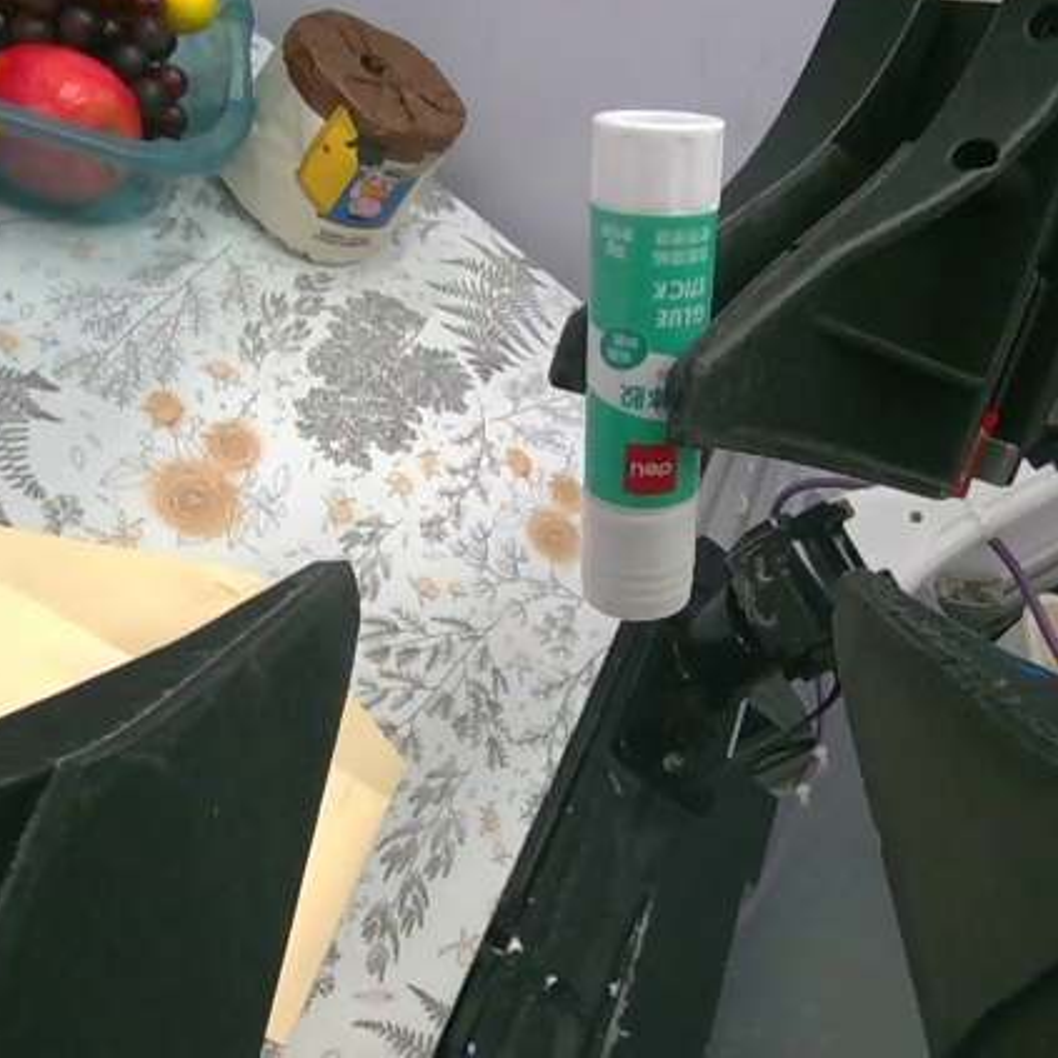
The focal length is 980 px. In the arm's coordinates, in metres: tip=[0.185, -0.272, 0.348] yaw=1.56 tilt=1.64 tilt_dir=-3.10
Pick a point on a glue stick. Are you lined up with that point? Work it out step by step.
Glue stick: pixel (656, 158)
Going straight down, the gripper lands at: (79, 1054)
Error right in the image: about -0.021 m (measured in the arm's xy plane; from this camera angle, the point appears right of the landing spot)
Error up in the image: about 0.035 m
Image right, in the arm's axes = (cos(yaw), sin(yaw)) = (cos(1.56), sin(1.56)) = (0.011, 1.000)
Image up, in the arm's axes = (-sin(yaw), cos(yaw)) = (-1.000, 0.011)
Move = error right * image right + error up * image up = -0.021 * (0.011, 1.000) + 0.035 * (-1.000, 0.011) = (-0.035, -0.021) m
Target = tip + move = (0.185, -0.272) + (-0.035, -0.021) = (0.150, -0.293) m
Length of the move = sqrt((-0.035)^2 + (-0.021)^2) = 0.041 m
Lined up (within 0.02 m)? 0.041 >= 0.02, so no
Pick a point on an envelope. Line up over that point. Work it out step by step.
Envelope: pixel (46, 609)
Going straight down, the gripper lands at: (79, 1054)
Error right in the image: about -0.074 m
Error up in the image: about 0.158 m
Image right, in the arm's axes = (cos(yaw), sin(yaw)) = (cos(1.56), sin(1.56)) = (0.011, 1.000)
Image up, in the arm's axes = (-sin(yaw), cos(yaw)) = (-1.000, 0.011)
Move = error right * image right + error up * image up = -0.074 * (0.011, 1.000) + 0.158 * (-1.000, 0.011) = (-0.159, -0.072) m
Target = tip + move = (0.185, -0.272) + (-0.159, -0.072) = (0.026, -0.344) m
Length of the move = sqrt((-0.159)^2 + (-0.072)^2) = 0.175 m
Lined up to begin with (within 0.02 m)? 0.175 >= 0.02, so no
